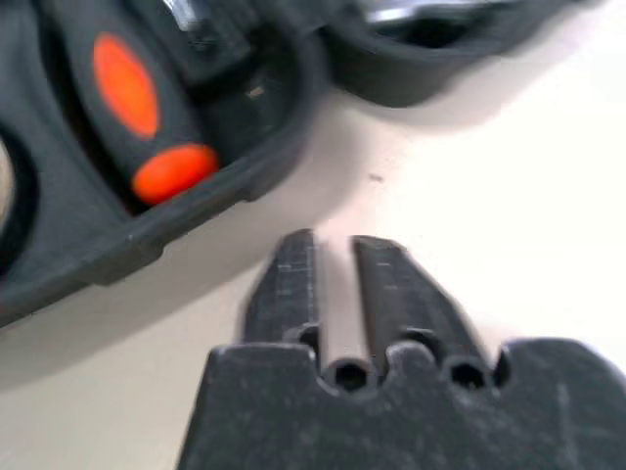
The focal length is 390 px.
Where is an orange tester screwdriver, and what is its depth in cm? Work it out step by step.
Position in the image: (138, 107)
Edges: (88, 114), (168, 69)
Span in pixels = √((168 - 88)² + (114 - 69)²) = 92 px
Real span ≈ 2.6 cm
Distance = focal length · real span / span in pixels = 390 · 2.6 / 92 = 11.0 cm
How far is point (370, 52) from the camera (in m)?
0.12
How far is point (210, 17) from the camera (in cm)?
12.5
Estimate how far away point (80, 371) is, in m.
0.11
